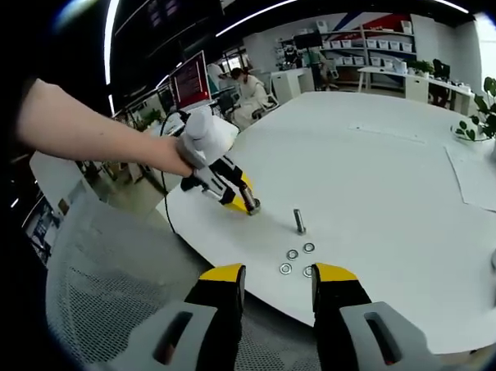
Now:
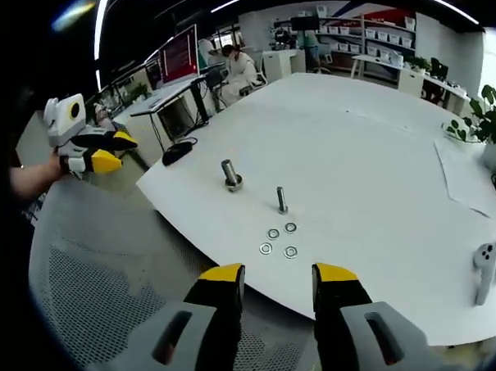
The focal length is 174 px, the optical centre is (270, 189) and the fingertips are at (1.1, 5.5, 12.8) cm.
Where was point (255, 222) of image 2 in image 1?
[274, 244]
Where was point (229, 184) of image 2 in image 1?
[247, 208]
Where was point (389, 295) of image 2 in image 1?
[404, 307]
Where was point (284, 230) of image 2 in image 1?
[303, 250]
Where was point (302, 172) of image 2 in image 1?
[317, 192]
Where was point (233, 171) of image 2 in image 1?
[251, 196]
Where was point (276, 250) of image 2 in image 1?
[296, 270]
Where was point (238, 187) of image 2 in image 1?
[257, 210]
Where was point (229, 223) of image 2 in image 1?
[249, 246]
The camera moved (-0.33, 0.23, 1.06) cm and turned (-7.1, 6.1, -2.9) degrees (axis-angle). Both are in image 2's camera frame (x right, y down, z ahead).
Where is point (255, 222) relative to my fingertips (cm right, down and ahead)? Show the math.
Same point in image 1: (274, 244)
Lens distortion: small
With the camera's turn undone = (274, 244) rotated by (7.1, -6.1, 2.9) degrees = (253, 221)
Shift in x = 253 - 255 = -2 px, too small to triangulate
Depth ≈ 29.4 cm
Right of the camera = (x - centre x) · depth / focal length = (255 - 270) · 29.4 / 174 = -2.5 cm
Down from the camera = (y - centre y) · depth / focal length = (222 - 189) · 29.4 / 174 = 5.6 cm
From the fingertips = (right, down, depth) - fingertips = (-2.5, 5.6, 29.4) - (1.1, 5.5, 12.8) = (-3.6, 0.1, 16.6) cm
Would the fingertips close on that exact spot? no
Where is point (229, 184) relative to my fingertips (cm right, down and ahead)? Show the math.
Same point in image 1: (247, 208)
Lens distortion: small
With the camera's turn undone = (247, 208) rotated by (7.1, -6.1, 2.9) degrees = (228, 185)
Shift in x = 228 - 229 = -1 px, too small to triangulate
Depth ≈ 34.1 cm
Right of the camera ≈ -8.3 cm
Down from the camera ≈ -1.0 cm
From the fingertips = (right, down, depth) - fingertips = (-8.3, -1.0, 34.1) - (1.1, 5.5, 12.8) = (-9.4, -6.5, 21.3) cm
Would the fingertips close on that exact spot? no
